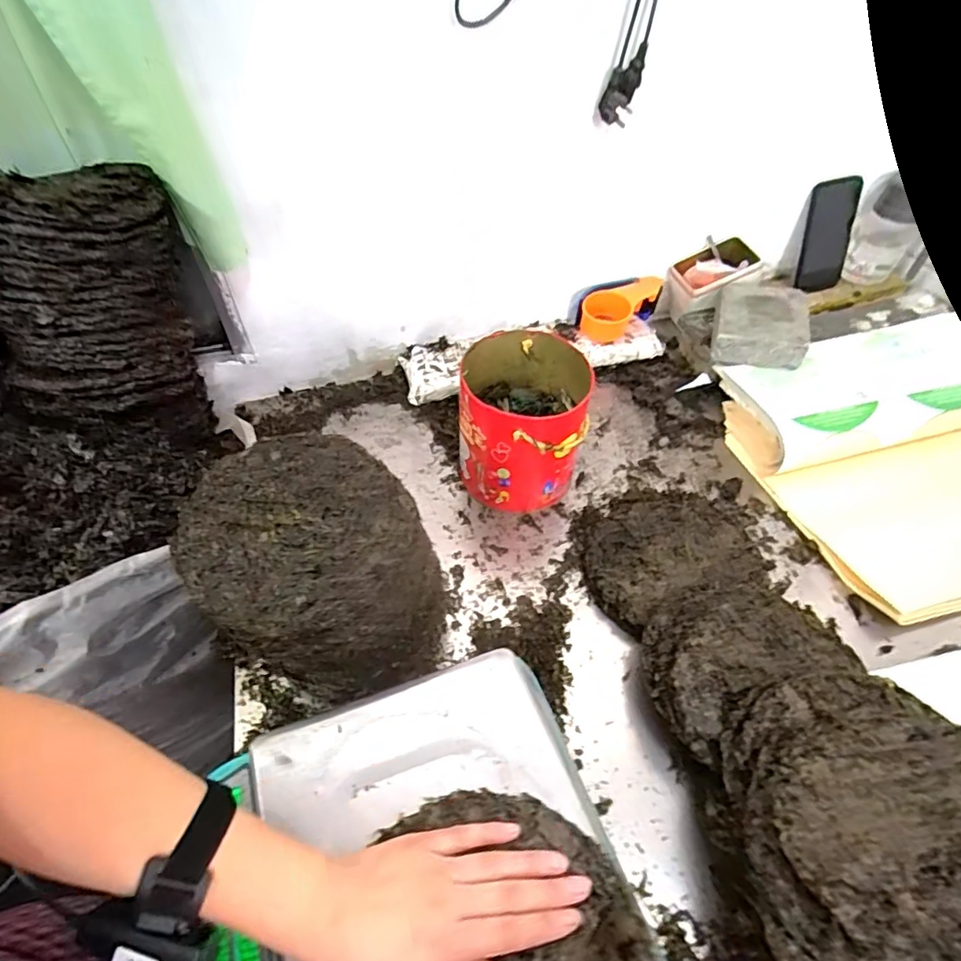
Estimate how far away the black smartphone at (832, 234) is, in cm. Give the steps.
Opposite edges: (839, 178), (812, 293)
True span parallel to the image plane ~ 20.3 cm
Span in pixels = sqrt((839 - 812)**2 + (293 - 178)**2) = 118 px
Focal length ~ 540 px
Distance from the camera = focal length * true span / span in pixels = 540 * 20.3 / 118 = 92.9 cm
